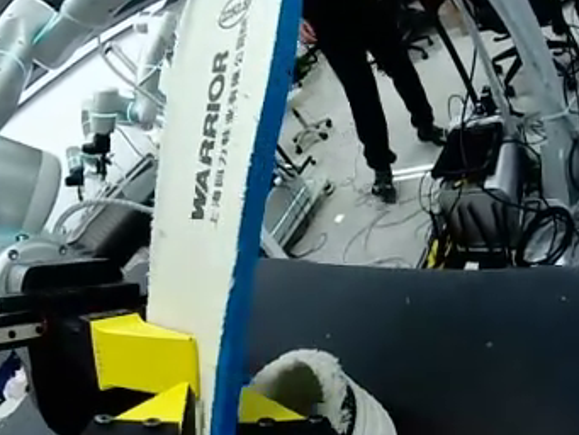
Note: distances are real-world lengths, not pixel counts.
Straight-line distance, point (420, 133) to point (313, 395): 200.5 cm.
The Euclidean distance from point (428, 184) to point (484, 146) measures 66.3 cm.
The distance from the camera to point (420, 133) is 191.6 cm.
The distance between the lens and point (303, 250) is 183.1 cm.
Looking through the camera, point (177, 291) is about 10.9 cm away.
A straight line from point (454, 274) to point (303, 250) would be 164.1 cm long.
